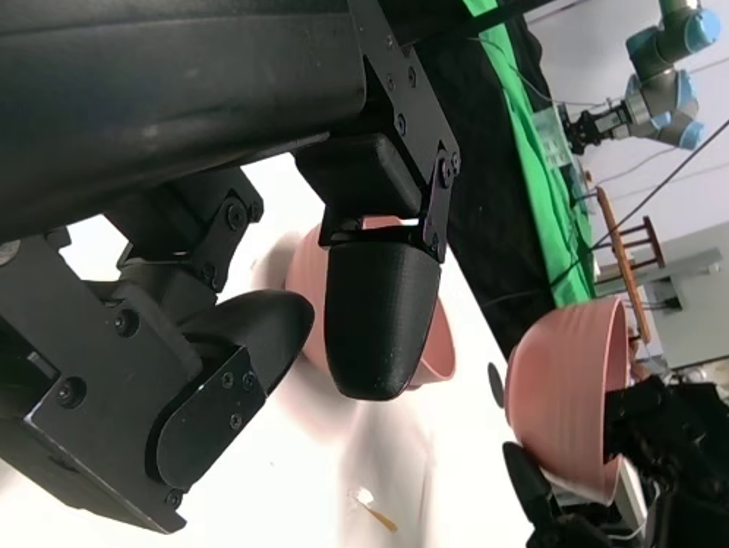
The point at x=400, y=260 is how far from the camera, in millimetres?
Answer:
139 mm
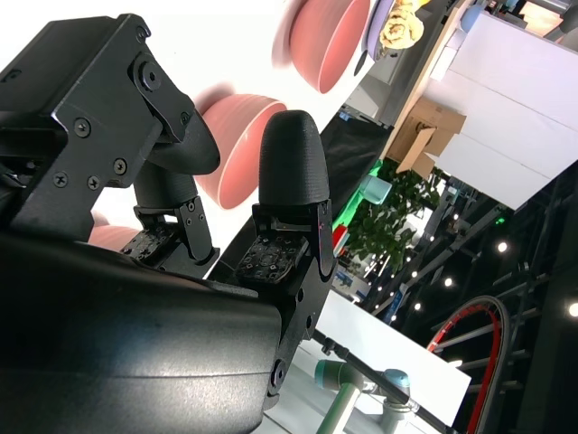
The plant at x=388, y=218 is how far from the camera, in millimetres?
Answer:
3844 mm
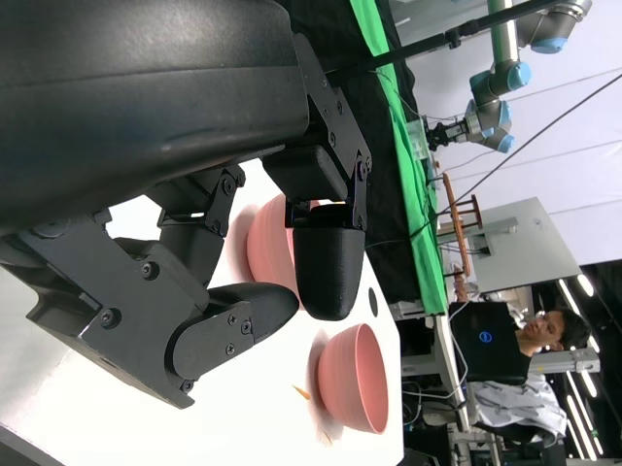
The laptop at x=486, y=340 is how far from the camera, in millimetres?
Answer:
1685 mm
